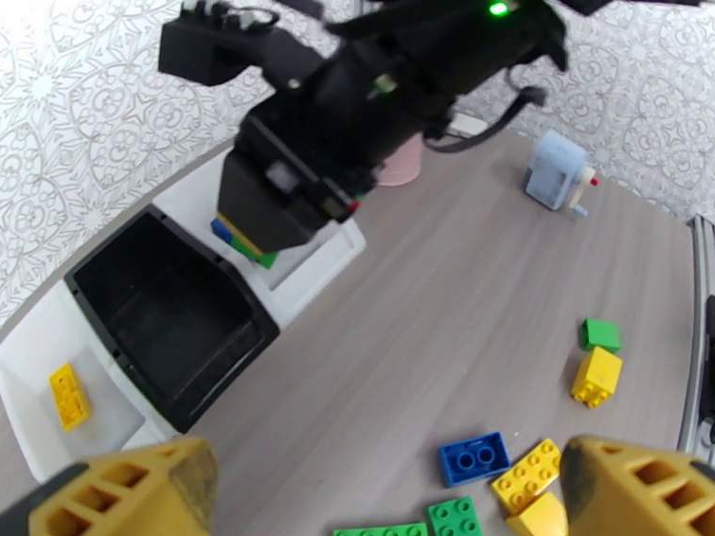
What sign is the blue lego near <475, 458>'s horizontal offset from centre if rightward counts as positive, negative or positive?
Positive.
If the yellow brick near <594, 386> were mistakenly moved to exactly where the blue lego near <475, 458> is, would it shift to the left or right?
Left.
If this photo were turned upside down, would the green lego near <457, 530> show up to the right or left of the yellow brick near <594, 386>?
Right.
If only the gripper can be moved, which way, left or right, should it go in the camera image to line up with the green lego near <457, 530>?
Right.
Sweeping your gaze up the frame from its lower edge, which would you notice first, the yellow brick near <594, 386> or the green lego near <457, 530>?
The green lego.
